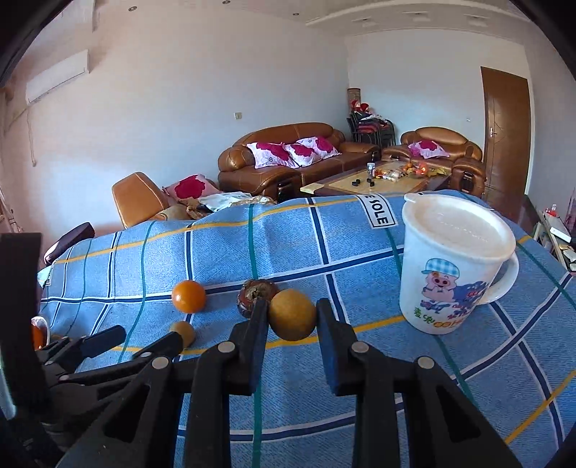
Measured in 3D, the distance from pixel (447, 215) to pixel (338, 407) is 17 centimetres.
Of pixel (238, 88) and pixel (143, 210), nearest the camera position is pixel (143, 210).
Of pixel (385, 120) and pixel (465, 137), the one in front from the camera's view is pixel (465, 137).
